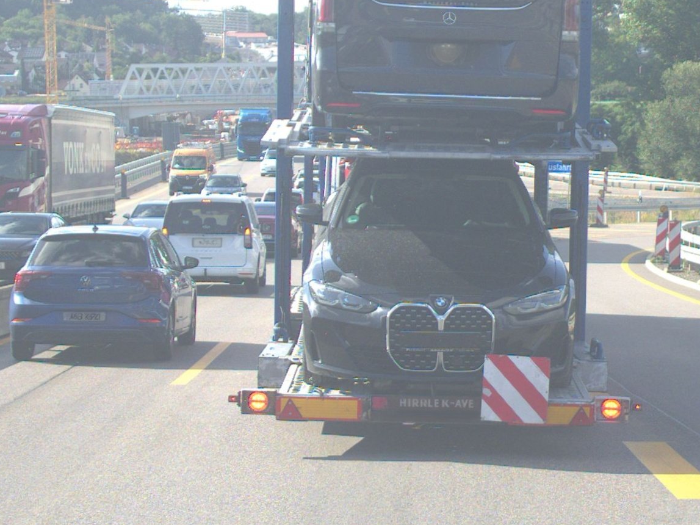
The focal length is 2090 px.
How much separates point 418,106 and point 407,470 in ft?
7.97

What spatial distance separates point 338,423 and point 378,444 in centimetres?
38

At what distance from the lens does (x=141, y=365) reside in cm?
2187

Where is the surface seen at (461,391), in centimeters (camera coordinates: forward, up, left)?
(1490, -91, -79)

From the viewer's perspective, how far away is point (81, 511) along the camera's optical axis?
36.9 feet

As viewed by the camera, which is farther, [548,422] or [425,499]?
[548,422]

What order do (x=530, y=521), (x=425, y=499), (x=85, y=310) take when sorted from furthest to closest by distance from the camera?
(x=85, y=310) → (x=425, y=499) → (x=530, y=521)

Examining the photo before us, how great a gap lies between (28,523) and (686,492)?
12.6ft

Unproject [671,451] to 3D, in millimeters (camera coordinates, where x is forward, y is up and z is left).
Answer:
(14299, -1292, -2210)

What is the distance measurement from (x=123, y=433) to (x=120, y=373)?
5696 millimetres

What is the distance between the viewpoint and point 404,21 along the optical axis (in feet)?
45.4

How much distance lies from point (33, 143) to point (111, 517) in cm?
4395

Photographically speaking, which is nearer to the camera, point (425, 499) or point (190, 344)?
point (425, 499)

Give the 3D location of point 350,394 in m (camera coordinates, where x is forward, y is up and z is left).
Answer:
(13.78, -0.86, 0.00)

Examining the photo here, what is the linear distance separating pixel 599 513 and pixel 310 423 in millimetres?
2758

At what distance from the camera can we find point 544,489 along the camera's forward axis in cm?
1252

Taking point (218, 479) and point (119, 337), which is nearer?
point (218, 479)

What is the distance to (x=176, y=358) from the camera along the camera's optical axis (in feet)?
72.1

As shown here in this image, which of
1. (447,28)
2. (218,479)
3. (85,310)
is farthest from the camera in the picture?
(85,310)

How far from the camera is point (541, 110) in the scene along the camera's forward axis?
13.9 meters

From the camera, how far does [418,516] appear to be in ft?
36.0

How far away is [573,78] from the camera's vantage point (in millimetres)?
13902

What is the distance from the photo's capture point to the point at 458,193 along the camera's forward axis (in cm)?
1520
